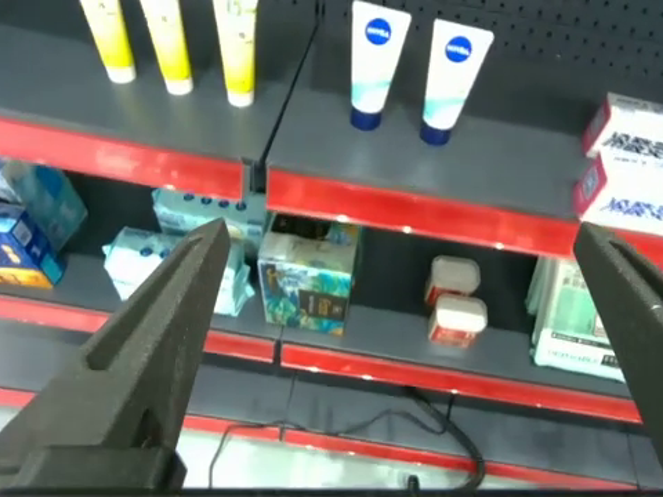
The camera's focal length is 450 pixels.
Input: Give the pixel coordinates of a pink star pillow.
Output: pink star pillow not visible
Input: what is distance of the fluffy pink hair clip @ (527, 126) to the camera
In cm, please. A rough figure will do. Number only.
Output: not in view
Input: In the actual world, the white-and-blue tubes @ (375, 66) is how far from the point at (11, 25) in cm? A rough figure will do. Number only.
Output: 42
